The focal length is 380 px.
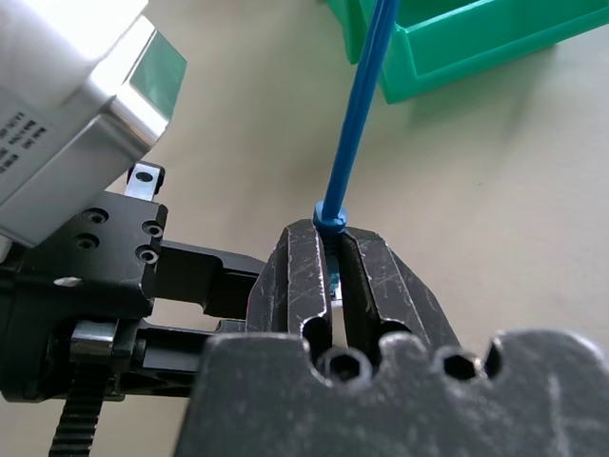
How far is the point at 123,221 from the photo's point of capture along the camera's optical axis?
9.4 centimetres

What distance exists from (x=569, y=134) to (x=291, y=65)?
0.141m

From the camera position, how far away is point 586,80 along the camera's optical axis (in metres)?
0.160

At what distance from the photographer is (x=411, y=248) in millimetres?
144

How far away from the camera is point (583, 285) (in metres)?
0.124

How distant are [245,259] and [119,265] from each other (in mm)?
44

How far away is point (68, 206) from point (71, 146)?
0.52 inches

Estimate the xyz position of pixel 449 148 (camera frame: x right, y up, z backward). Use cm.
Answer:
(6.5, 3.5, -16.2)

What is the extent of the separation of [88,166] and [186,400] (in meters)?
0.097

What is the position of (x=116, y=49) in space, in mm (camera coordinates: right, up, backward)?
(-31, 30, -62)

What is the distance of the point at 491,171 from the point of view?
15.2cm

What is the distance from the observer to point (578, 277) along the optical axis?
0.411 ft

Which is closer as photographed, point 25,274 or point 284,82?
point 25,274

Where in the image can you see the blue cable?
(358, 125)

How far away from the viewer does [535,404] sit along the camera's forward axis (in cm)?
4.4

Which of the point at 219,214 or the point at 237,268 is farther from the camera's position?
the point at 219,214

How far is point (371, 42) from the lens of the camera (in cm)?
6.9

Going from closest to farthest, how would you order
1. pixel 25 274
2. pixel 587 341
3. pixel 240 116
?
pixel 25 274 → pixel 587 341 → pixel 240 116
